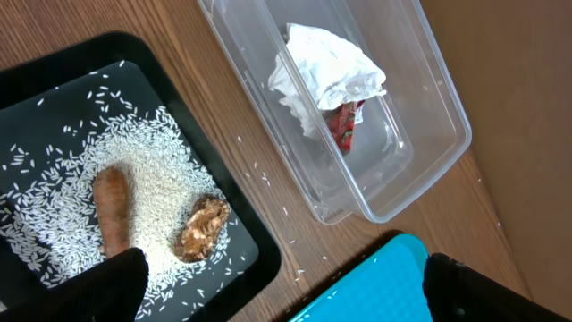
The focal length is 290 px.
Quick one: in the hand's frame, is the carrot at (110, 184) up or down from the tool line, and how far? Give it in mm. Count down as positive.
53
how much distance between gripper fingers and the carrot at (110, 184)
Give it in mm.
211
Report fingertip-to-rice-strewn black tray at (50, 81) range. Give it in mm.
272
